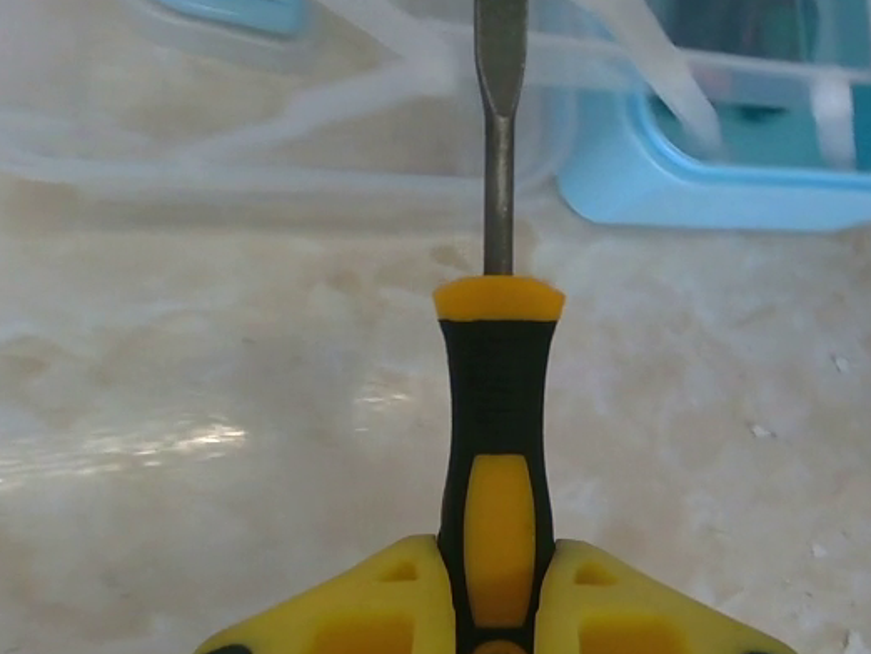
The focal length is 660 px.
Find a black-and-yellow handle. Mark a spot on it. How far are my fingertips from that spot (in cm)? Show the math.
Where the fingertips would meet: at (496, 580), depth ≈ 9.4 cm
Black-and-yellow handle: at (496, 531), depth ≈ 8.3 cm
Ahead = object depth − fingertip depth = 8.3 − 9.4 = -1.1 cm
Right of the fingertips ≈ 0.0 cm
Down from the fingertips ≈ -1.0 cm
Straight-line distance = √(ahead² + right² + down²) = √((-1.1)² + 0.0² + (-1.0)²) = 1.5 cm
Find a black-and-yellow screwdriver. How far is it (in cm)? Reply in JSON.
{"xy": [489, 626], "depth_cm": 8.1}
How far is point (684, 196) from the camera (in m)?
0.200
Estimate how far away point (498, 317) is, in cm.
8.4
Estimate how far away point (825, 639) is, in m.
0.259
